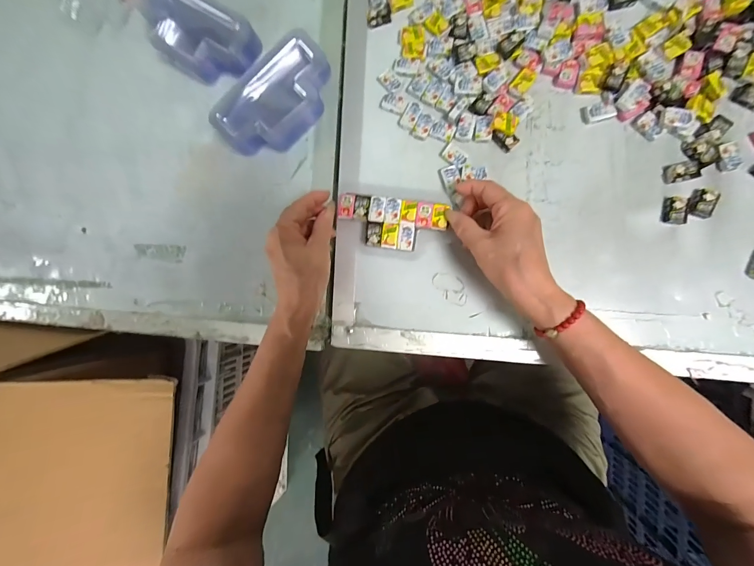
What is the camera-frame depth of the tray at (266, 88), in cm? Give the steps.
Edges: (323, 53), (230, 146)
Actual span across the view ≈ 14.7 cm
Span in pixels = √((323 - 230)² + (146 - 53)²) = 132 px
Focal length ≈ 320 px
Depth = focal length · actual span / span in pixels = 320 · 14.7 / 132 = 35.6 cm
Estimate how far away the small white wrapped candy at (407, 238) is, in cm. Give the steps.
Edges: (407, 221), (405, 251)
Actual span across the view ≈ 3.2 cm
Span in pixels = √((407 - 405)² + (251 - 221)²) = 30 px
Depth = focal length · actual span / span in pixels = 320 · 3.2 / 30 = 34.1 cm
